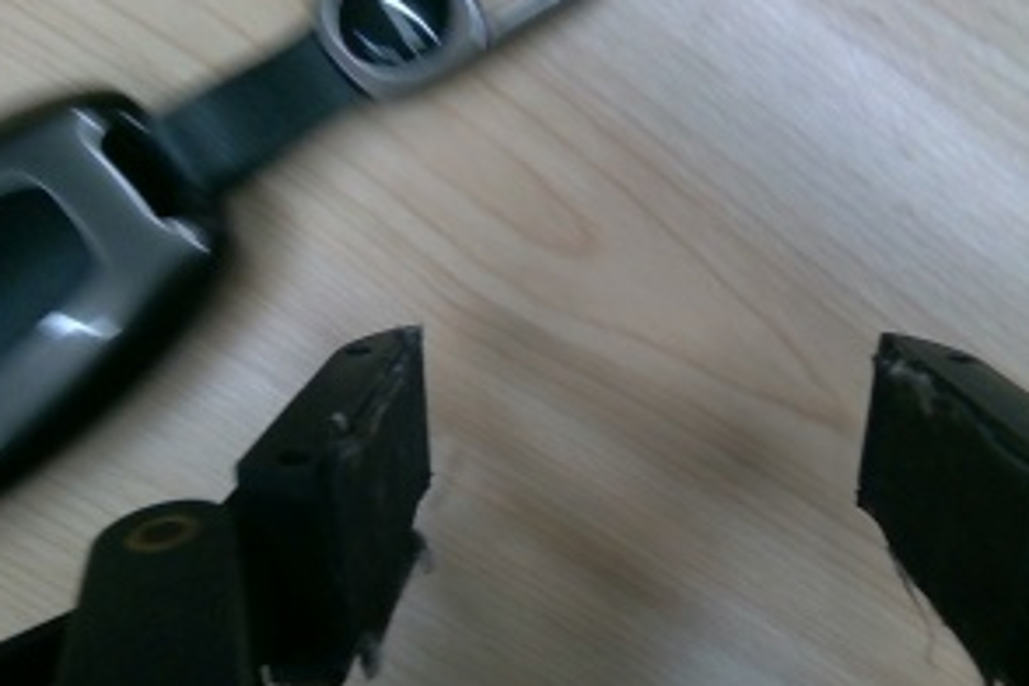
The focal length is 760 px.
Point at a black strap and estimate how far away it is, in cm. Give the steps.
Position in the image: (232, 127)
Edges: (177, 164), (331, 60)
Apparent size = sqrt((331 - 177)^2 + (164 - 60)^2) = 186 px
Real size ≈ 2.6 cm
Depth = focal length * real size / apparent size = 760 * 2.6 / 186 = 10.6 cm
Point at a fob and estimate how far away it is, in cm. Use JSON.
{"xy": [29, 260], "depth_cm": 10.3}
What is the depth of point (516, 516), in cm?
12.3
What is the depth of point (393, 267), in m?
0.117
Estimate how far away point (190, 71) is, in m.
0.112
